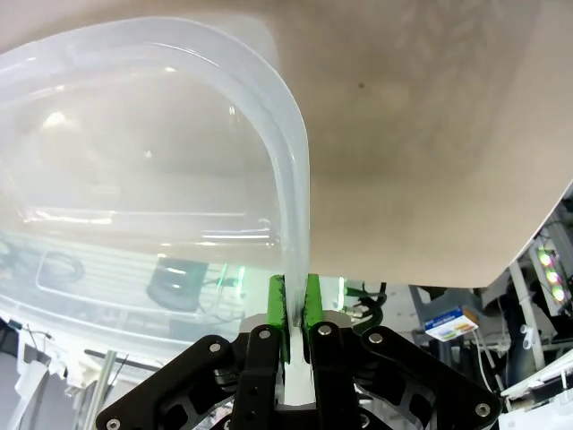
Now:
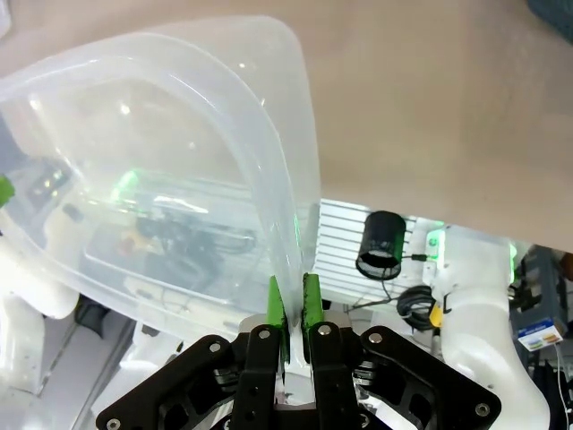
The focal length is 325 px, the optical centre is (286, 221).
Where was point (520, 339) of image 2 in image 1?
[428, 332]
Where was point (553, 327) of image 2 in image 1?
[464, 316]
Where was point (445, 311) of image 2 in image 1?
hidden
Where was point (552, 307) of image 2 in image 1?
[462, 295]
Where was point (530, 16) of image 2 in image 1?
out of view
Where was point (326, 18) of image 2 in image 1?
out of view
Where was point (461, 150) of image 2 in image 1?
[140, 172]
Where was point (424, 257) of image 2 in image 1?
[231, 282]
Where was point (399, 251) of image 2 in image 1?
[196, 278]
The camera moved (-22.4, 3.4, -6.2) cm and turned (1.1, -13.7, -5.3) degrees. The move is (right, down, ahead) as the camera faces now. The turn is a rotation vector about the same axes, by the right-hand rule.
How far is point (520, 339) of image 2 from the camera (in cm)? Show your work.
Same point in image 1: (428, 332)
Lens distortion: too large to triangulate
Depth ≈ 119.6 cm
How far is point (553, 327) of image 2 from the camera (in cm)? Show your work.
Same point in image 1: (464, 316)
Lens distortion: too large to triangulate
Depth ≈ 106.2 cm
